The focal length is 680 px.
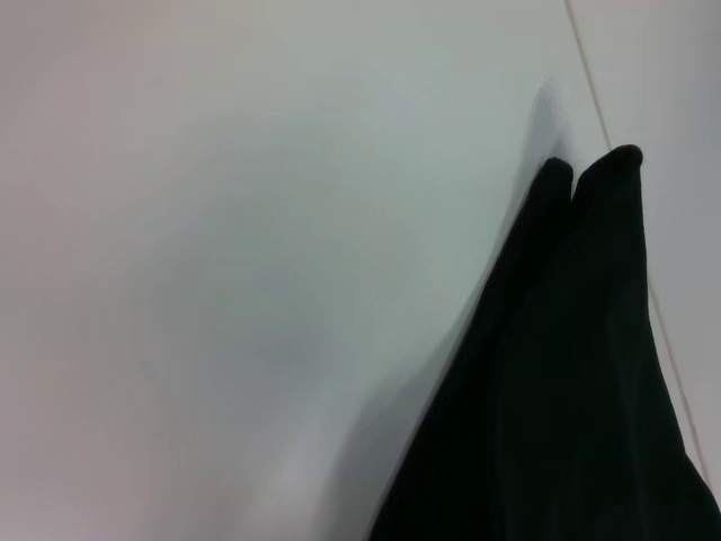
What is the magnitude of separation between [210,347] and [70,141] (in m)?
0.049

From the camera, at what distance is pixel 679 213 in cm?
44.3

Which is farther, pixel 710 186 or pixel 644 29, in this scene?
pixel 710 186

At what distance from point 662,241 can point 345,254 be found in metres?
0.299

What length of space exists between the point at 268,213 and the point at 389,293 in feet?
0.165

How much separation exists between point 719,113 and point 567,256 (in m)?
0.377

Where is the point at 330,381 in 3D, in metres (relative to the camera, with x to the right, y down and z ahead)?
(-0.006, 0.027, 0.175)

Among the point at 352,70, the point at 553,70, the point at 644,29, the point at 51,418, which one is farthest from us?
the point at 644,29

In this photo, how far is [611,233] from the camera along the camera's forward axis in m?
0.268

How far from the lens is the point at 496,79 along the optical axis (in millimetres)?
249

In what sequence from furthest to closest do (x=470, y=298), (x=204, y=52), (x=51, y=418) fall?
(x=470, y=298), (x=204, y=52), (x=51, y=418)

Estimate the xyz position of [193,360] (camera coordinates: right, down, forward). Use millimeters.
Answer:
(-33, 18, 142)

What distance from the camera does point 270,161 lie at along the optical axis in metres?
0.161

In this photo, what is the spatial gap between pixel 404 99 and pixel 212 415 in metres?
0.110

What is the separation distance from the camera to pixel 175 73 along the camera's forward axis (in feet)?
0.462

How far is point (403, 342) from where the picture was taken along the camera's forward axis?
20.0 cm

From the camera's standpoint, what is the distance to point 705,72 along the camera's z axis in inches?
20.19

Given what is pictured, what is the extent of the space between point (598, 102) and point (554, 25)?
2.17 inches

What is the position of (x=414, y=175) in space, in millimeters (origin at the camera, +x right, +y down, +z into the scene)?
(18, -30, 206)

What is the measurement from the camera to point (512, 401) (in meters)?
0.222

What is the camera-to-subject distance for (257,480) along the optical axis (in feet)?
0.511

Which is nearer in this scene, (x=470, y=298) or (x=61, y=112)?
(x=61, y=112)

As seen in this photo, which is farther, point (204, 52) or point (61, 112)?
point (204, 52)
